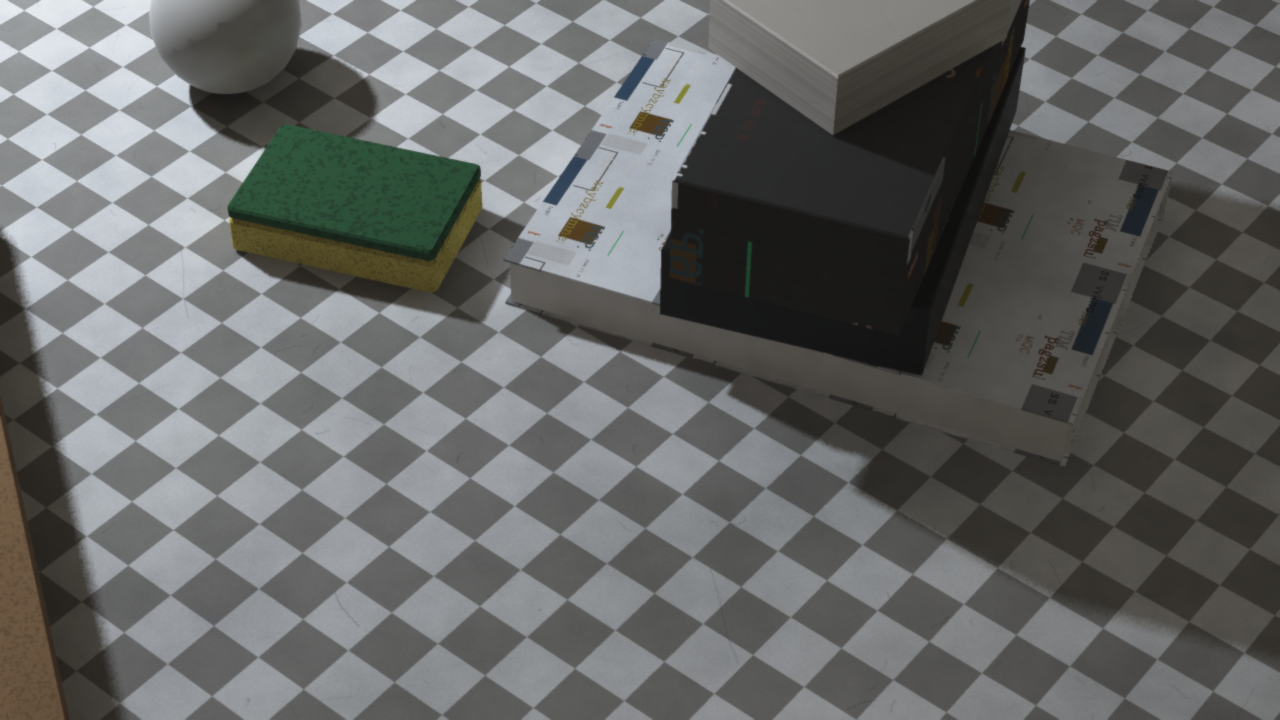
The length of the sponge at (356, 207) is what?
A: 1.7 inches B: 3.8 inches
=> B
